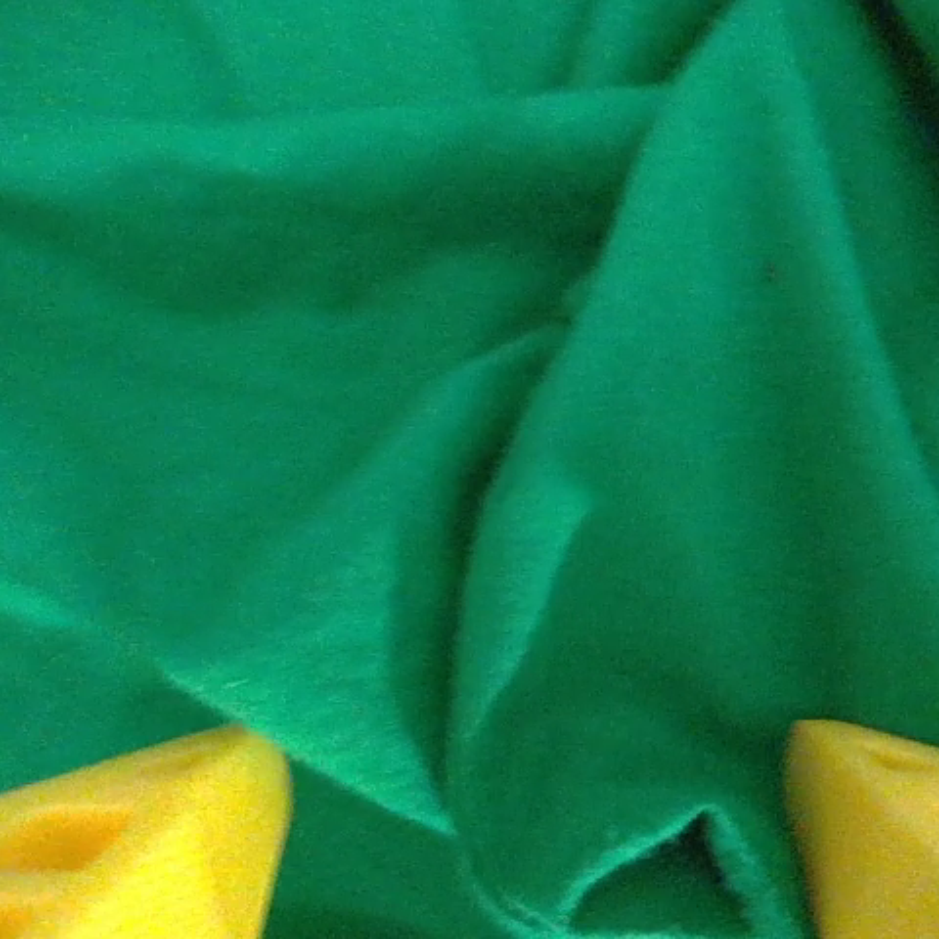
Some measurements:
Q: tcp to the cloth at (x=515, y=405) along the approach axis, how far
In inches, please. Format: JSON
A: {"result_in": 0.6}
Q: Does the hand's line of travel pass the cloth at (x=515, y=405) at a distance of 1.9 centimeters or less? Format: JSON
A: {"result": false}
